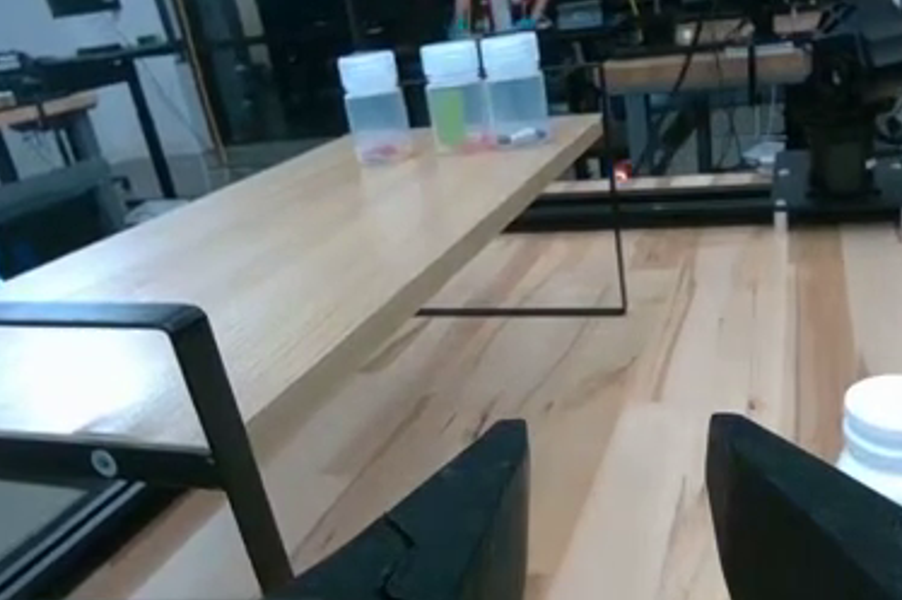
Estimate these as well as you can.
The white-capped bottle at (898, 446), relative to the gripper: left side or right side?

Right.

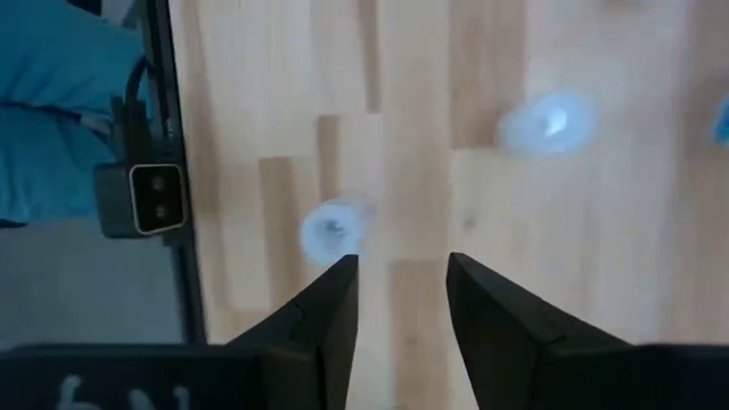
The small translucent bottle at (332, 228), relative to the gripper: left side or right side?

Left.

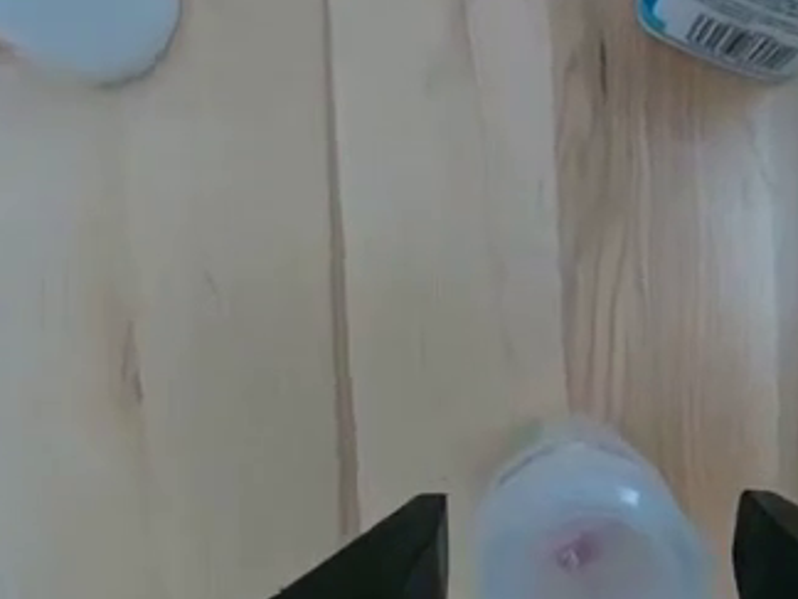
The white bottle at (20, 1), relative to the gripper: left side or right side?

Left.

